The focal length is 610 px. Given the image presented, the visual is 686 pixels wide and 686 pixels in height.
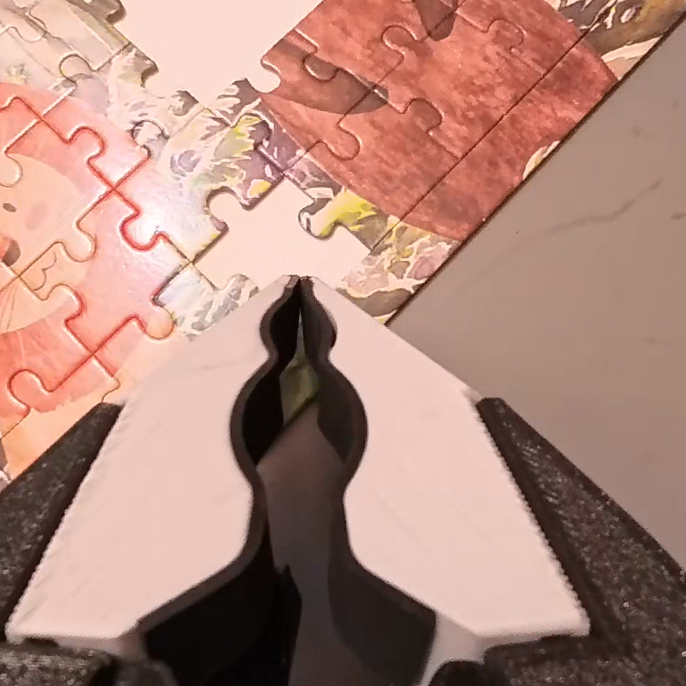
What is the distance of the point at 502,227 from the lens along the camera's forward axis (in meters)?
0.161

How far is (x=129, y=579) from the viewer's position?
0.067 metres

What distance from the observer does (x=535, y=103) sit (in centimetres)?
16.9

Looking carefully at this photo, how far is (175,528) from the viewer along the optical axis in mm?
74

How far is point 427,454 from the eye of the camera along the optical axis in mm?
86

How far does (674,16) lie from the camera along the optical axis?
0.175m

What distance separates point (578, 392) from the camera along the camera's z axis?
150 mm

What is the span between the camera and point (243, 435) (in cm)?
9.0

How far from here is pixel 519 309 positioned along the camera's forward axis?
0.509 ft

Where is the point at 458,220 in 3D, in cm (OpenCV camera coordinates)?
(2.9, -3.1, 16.0)
